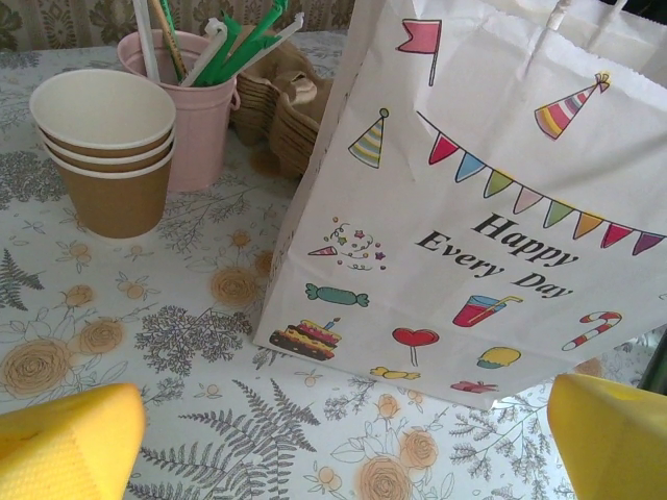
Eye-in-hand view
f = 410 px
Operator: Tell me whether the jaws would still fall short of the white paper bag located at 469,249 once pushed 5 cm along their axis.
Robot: yes
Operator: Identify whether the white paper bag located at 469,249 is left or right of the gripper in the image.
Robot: right
